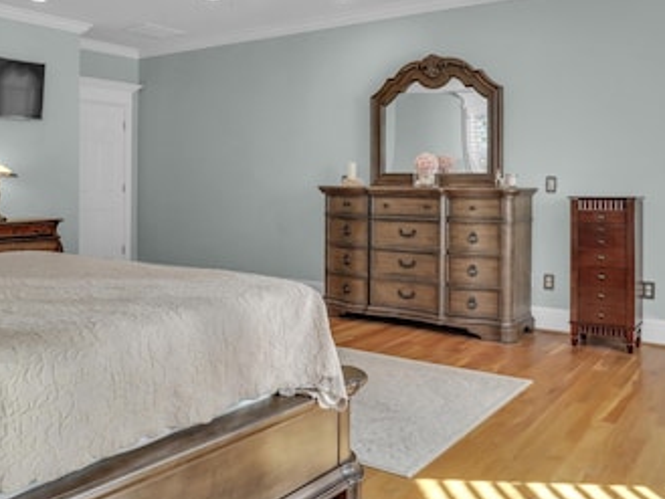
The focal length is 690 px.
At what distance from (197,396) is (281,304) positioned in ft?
1.47

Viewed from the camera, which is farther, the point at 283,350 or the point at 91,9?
the point at 91,9

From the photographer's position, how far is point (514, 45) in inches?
199

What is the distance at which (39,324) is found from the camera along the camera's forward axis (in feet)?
5.63

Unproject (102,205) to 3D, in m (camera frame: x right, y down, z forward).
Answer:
(-2.41, -0.47, 7.19)

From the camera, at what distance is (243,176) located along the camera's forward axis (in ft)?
22.0

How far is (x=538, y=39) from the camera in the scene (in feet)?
16.2

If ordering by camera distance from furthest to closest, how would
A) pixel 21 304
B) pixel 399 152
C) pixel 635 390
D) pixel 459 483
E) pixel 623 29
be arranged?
pixel 399 152 → pixel 623 29 → pixel 635 390 → pixel 459 483 → pixel 21 304

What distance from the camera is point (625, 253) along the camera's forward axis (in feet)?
14.5

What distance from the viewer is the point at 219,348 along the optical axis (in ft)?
6.47

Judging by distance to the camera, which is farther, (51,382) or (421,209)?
(421,209)

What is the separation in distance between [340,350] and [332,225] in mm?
1360

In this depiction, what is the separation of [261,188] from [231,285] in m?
4.42

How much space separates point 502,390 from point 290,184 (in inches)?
131

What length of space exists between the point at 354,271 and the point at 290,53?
7.36 ft

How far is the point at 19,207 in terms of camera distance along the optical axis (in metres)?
5.93

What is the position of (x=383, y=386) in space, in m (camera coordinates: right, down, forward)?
(0.27, 0.72, 3.69)

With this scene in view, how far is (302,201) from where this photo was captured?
631 cm

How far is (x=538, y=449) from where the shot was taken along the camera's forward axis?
9.47 feet

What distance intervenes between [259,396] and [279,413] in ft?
0.26

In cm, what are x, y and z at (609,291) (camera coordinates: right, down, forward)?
(181, 27, 452)

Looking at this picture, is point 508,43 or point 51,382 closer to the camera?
point 51,382

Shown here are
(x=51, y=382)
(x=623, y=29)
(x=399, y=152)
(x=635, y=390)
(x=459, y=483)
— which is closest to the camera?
(x=51, y=382)
